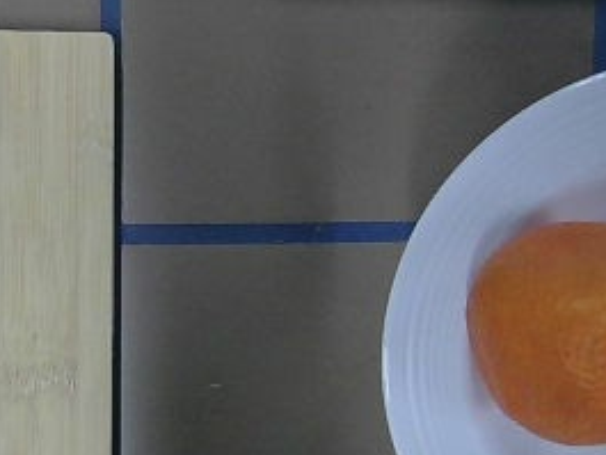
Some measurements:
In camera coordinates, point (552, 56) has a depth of 0.539 meters.
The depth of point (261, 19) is 0.510 meters.
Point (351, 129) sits 0.522 meters from the camera.
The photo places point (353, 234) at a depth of 0.525 meters.
